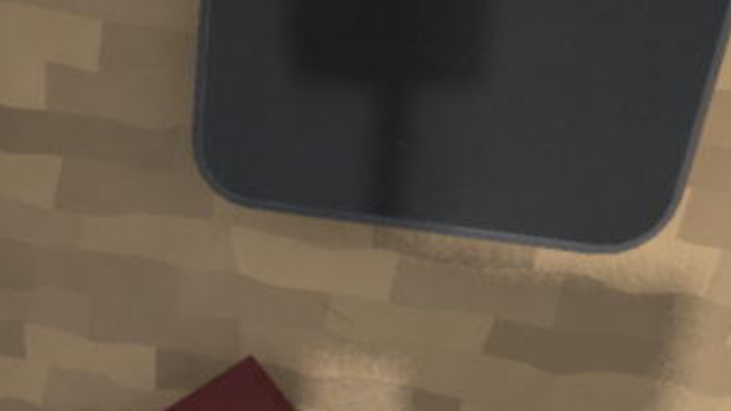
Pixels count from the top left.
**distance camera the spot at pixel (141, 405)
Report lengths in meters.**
0.13 meters

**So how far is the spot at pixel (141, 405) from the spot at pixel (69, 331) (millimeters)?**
20 millimeters

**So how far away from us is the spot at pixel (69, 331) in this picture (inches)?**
5 inches

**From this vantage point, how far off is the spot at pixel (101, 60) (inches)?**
4 inches

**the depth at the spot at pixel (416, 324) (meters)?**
0.12 meters

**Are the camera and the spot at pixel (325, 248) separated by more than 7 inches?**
No

